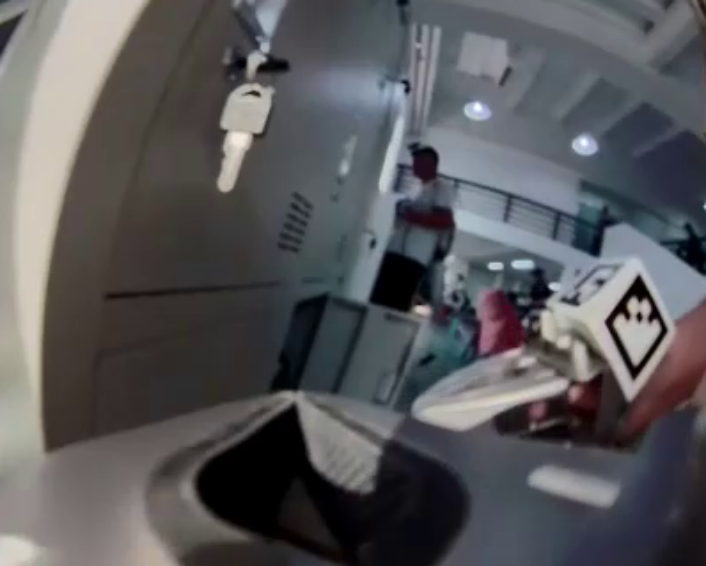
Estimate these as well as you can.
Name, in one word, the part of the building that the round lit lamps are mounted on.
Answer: Ceiling
Between pixel <531, 261> and the key at <243, 135>, what's the distance, in cm? Tell me briefly.
Answer: About 726.0 cm apart.
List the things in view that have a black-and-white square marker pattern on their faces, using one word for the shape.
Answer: Cube
How far is the key at <243, 135> from me, looking through this camera, in cm? Answer in a sentence.
Answer: I'd say 10.4 cm.
what depth is pixel <155, 224> at
Answer in cm. Tell me briefly.
Answer: Maybe 10.4 cm.
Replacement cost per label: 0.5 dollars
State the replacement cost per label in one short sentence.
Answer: The replacement cost is 0.5 dollars per label.
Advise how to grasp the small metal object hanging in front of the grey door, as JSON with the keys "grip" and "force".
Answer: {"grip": "pinch the flat faces of the wide head", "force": "light but firm"}
